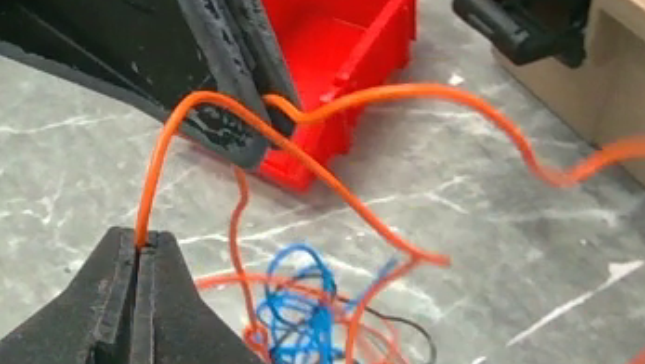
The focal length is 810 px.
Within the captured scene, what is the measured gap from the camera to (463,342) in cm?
51.0

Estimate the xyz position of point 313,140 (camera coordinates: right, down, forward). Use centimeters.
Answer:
(-0.8, -2.7, 52.9)

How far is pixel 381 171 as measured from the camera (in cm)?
58.1

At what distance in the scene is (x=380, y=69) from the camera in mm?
594

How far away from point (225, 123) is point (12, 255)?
45.9 centimetres

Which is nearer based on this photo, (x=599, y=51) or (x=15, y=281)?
(x=599, y=51)

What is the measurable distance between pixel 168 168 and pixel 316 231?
124mm

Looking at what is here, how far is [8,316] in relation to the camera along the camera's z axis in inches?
20.98

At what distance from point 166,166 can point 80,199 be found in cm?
6.9

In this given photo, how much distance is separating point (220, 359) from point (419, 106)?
53.6 centimetres

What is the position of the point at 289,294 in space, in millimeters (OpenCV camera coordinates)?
(-24, 72, 531)

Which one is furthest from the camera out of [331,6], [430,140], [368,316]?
[331,6]

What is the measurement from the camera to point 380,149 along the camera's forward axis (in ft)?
1.942

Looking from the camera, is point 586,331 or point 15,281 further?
point 15,281

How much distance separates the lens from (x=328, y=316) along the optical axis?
0.523 meters

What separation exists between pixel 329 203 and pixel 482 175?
10.4 centimetres

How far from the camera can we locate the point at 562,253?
539 mm

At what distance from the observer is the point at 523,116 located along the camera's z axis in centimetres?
59.9

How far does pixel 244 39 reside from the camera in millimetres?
150

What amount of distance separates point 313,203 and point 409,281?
0.281ft

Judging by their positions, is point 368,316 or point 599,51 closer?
point 599,51

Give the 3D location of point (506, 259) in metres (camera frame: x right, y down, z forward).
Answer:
(0.112, 0.048, 0.539)

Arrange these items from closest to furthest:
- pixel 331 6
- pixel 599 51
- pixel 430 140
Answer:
pixel 599 51
pixel 430 140
pixel 331 6
